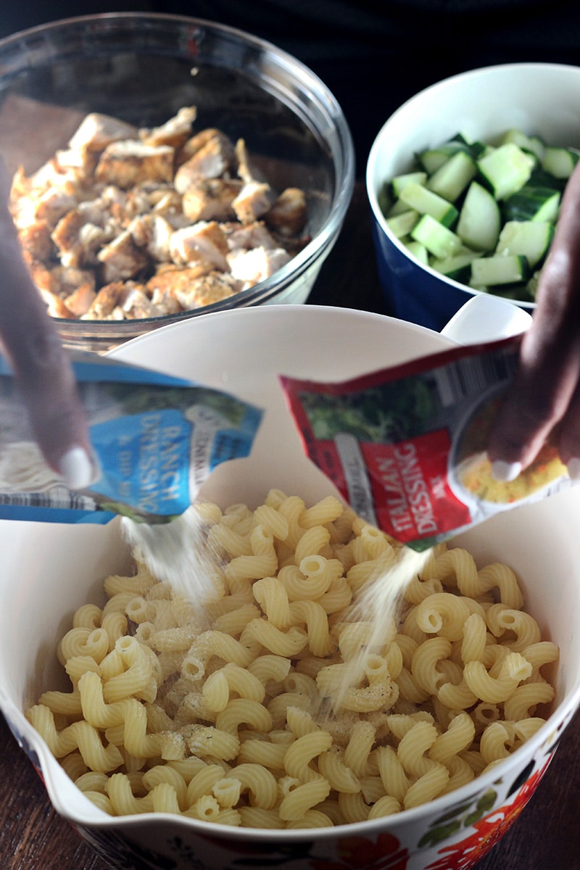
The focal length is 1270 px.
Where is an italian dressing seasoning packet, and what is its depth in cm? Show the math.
Pixel: (418, 443)
Edges: (296, 422), (565, 466)
Apparent size = sqrt((565 - 296)^2 + (466 - 422)^2) = 273 px
Real size: about 10.5 cm
Distance = focal length * real size / apparent size = 1270 * 10.5 / 273 = 48.8 cm
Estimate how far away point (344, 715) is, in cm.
58.6
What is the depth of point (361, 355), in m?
0.62
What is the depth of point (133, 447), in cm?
49.2
